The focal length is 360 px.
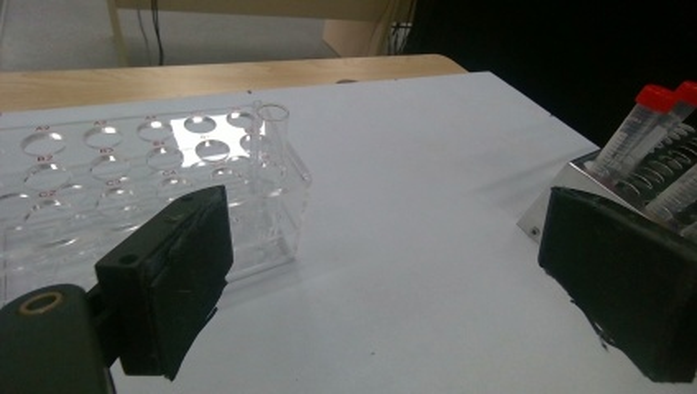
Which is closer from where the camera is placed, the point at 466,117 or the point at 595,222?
the point at 595,222

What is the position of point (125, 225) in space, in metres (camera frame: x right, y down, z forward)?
(-0.096, 0.012, 0.152)

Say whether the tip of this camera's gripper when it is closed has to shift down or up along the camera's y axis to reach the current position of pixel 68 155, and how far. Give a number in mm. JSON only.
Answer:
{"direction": "up", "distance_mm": 27}

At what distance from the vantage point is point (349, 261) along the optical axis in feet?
0.815

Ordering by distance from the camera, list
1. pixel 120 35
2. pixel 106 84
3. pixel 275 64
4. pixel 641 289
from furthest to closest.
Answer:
1. pixel 120 35
2. pixel 275 64
3. pixel 106 84
4. pixel 641 289

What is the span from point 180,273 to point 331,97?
0.356 m

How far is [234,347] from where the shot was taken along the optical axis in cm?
19.1

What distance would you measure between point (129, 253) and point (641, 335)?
0.098m

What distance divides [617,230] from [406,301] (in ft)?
0.573

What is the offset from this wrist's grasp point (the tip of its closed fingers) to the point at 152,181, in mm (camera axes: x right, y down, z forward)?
(-98, -15, 47)

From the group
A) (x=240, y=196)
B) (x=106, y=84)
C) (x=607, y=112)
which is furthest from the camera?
(x=607, y=112)

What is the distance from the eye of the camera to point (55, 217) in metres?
0.142

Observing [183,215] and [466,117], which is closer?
[183,215]

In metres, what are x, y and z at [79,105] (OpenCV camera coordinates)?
(-0.250, -0.085, 0.329)

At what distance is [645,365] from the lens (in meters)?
0.068

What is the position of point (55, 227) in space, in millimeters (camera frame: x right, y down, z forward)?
(-116, 12, 140)

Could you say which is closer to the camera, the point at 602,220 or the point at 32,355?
the point at 32,355

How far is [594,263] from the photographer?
0.079m

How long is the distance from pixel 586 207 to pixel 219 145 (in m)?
0.172

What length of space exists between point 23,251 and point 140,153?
2.55 inches

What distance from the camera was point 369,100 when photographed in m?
0.415

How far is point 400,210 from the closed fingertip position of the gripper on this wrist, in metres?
0.186

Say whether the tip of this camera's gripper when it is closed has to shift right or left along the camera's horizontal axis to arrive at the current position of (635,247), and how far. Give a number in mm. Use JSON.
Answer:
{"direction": "right", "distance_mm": 47}

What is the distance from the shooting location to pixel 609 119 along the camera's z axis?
89.0cm

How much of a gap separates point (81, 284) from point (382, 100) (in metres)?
0.341

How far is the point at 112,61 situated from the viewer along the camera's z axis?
1.591m

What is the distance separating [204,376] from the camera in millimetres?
178
